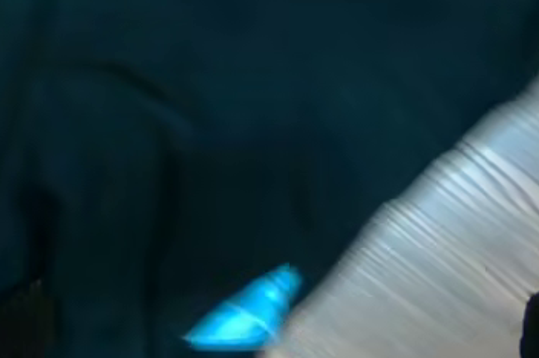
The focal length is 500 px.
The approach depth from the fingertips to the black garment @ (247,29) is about 16.1 cm.
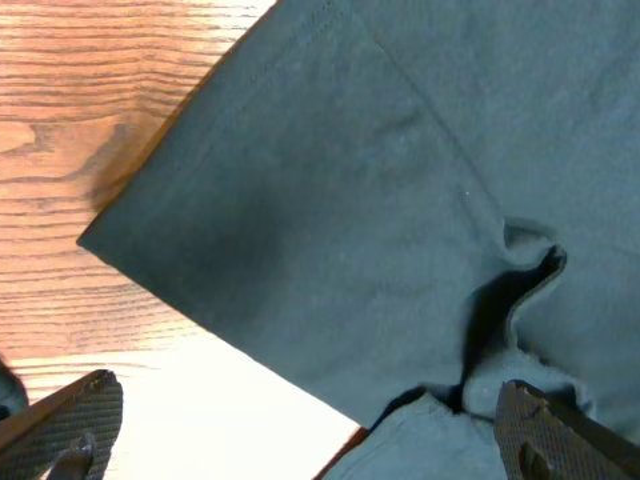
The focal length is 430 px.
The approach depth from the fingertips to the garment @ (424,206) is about 14.4 cm.
